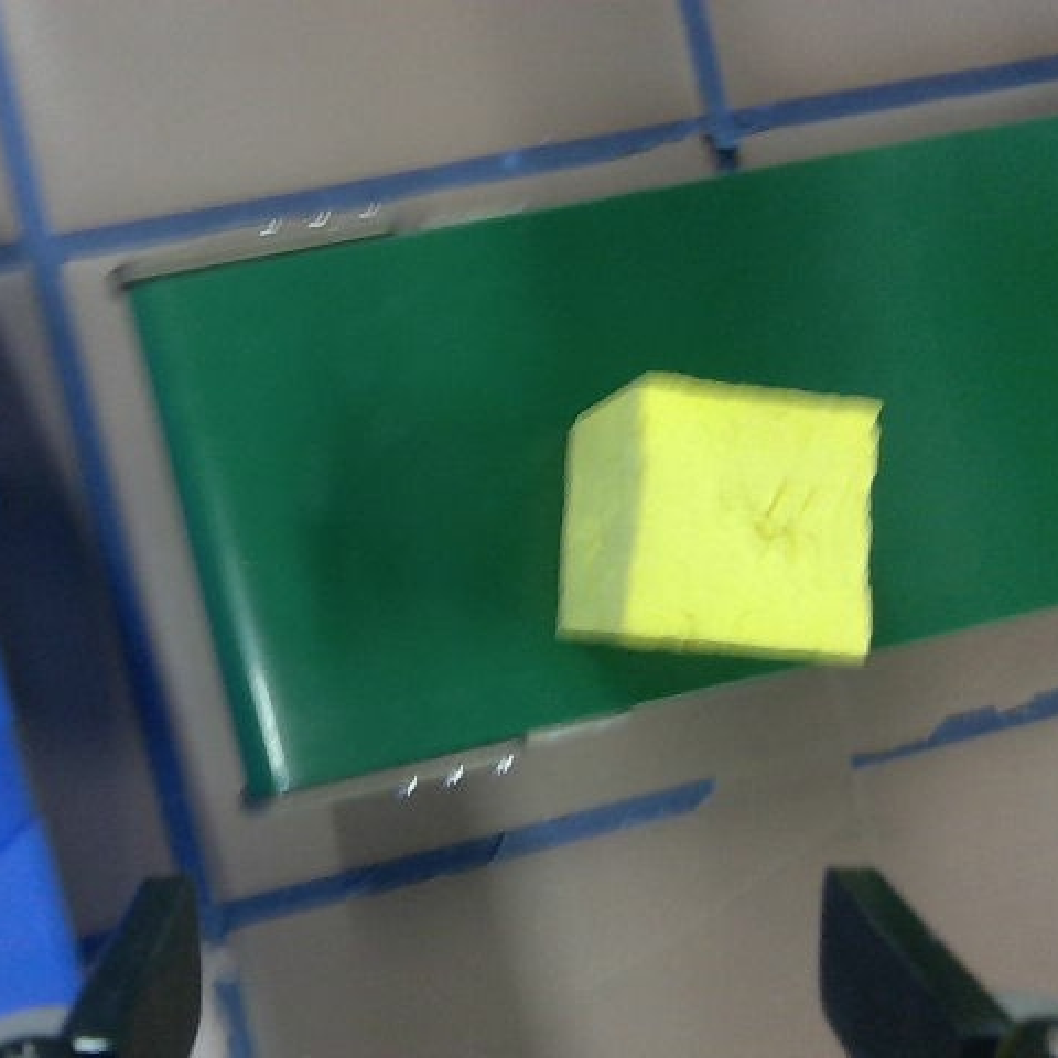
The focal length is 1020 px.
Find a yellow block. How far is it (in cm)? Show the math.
Position in the image: (717, 505)
Edge pixels: (568, 503), (869, 527)
Size in pixels = sqrt((869 - 568)^2 + (527 - 503)^2) = 302 px
Actual size: about 8.0 cm
Depth = focal length * actual size / size in pixels = 1020 * 8.0 / 302 = 27.0 cm
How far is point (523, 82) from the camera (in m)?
0.365
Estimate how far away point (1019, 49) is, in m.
0.380
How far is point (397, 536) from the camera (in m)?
0.294
